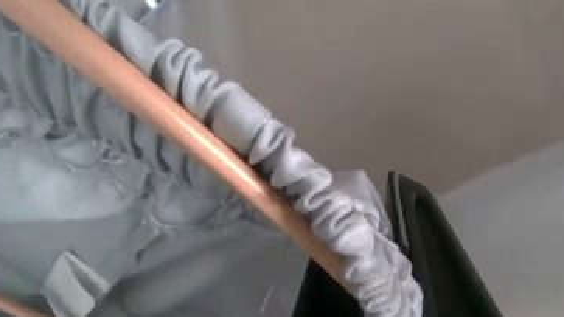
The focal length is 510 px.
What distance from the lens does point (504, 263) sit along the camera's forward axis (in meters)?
0.991

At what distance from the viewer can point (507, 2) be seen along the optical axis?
0.988 metres

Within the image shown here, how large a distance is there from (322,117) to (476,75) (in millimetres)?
384

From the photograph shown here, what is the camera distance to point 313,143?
4.151ft

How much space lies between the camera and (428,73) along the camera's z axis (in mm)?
1090

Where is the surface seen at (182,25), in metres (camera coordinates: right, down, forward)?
(-0.277, -0.373, 1.493)

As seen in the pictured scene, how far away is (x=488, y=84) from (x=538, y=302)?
1.495 feet

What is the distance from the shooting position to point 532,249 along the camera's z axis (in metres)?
0.955

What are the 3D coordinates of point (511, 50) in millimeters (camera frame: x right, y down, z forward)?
(462, -218, 988)

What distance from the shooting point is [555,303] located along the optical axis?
91.6cm

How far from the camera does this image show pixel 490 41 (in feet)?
3.318

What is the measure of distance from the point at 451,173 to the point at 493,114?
152 millimetres

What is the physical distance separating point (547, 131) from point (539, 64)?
0.434 feet

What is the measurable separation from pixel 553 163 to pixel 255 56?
77.5 centimetres

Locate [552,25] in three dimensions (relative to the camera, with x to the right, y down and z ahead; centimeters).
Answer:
(52.2, -25.9, 94.4)

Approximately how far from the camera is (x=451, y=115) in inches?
41.93

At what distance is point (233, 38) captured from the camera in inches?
54.56
